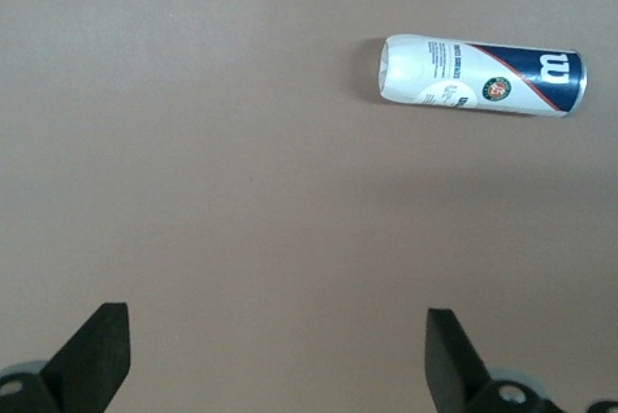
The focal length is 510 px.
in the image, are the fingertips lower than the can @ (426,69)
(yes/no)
Yes.
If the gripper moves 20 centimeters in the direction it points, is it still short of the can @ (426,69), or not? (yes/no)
Yes.
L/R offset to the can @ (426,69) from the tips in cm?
13.2 to the right
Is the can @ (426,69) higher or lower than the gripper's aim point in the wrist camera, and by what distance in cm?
11.0 up
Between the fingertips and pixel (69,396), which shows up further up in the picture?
The fingertips.
